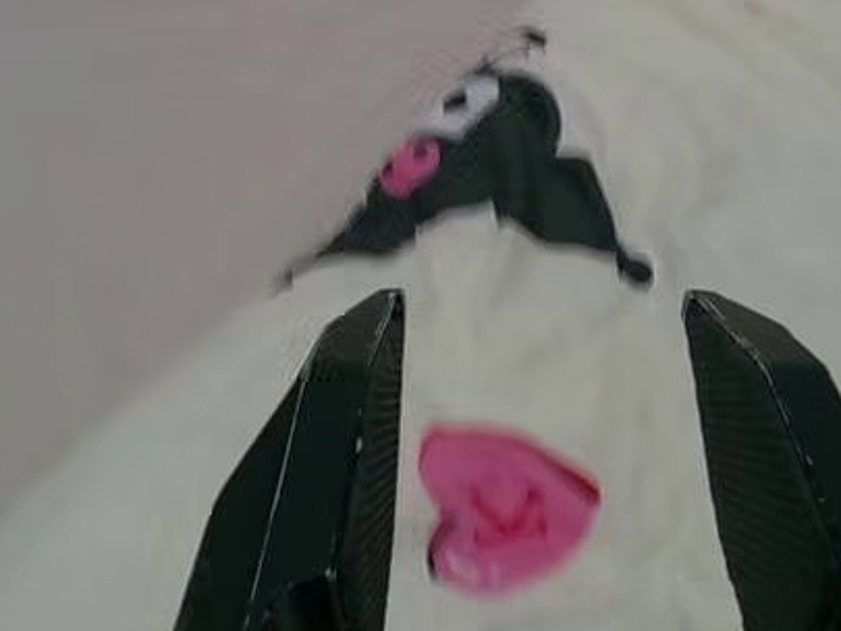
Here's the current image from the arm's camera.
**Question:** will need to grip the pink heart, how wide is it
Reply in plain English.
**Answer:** Roughly 58 mm.

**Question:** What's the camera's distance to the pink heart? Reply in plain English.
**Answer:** Looks like 305 mm.

